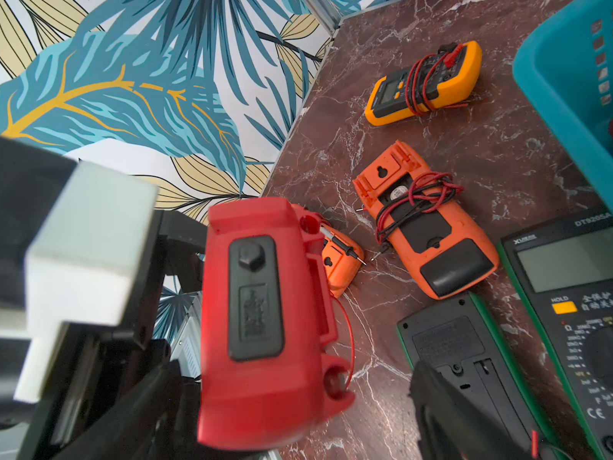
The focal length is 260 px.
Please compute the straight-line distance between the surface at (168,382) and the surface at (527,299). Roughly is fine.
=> 28 centimeters
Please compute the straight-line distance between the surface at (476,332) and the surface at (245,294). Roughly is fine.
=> 24 centimeters
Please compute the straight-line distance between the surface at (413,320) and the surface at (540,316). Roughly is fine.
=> 10 centimeters
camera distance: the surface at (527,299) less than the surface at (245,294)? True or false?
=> false
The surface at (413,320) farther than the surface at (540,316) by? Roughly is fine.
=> 6 centimeters
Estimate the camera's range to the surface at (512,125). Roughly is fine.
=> 30 centimeters
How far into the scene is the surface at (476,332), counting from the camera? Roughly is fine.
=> 24 centimeters
